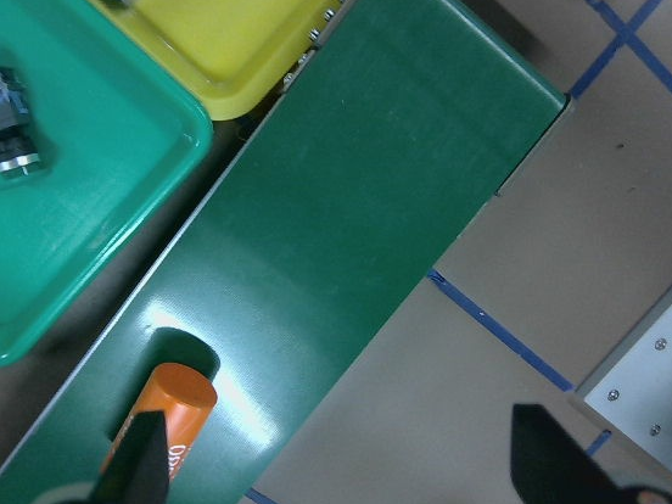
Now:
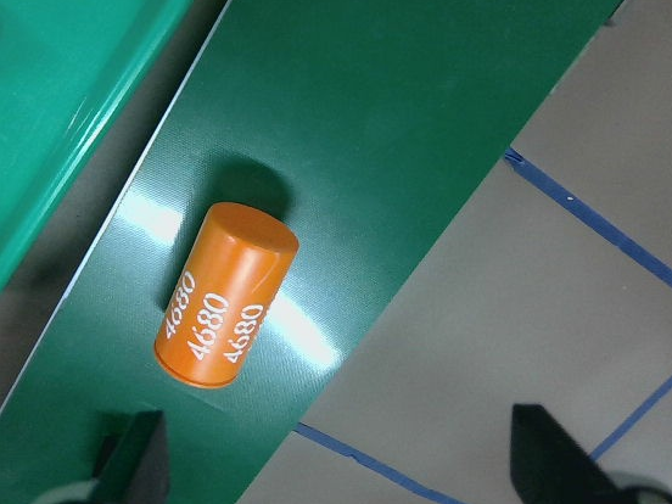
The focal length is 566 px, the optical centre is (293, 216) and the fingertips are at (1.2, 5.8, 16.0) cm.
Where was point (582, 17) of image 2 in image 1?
[474, 194]
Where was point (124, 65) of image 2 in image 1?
[150, 192]
